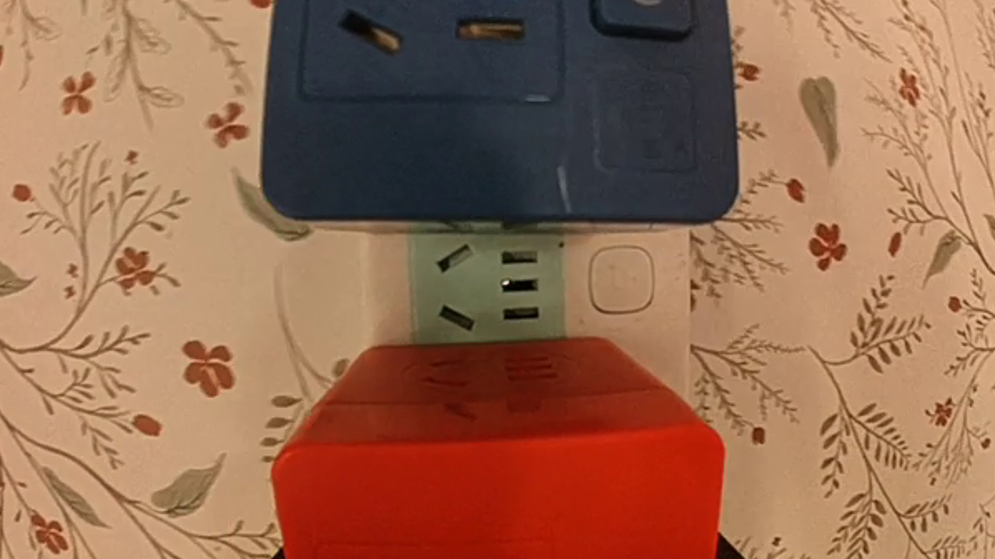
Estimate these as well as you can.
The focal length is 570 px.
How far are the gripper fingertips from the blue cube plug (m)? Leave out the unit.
0.084
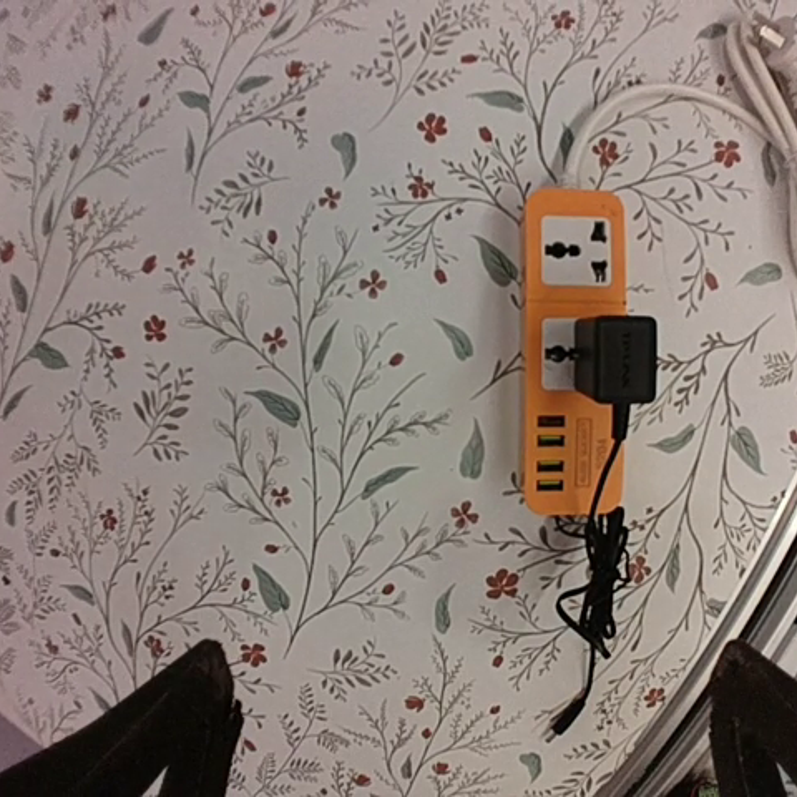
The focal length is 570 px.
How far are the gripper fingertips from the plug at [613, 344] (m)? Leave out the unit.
0.152
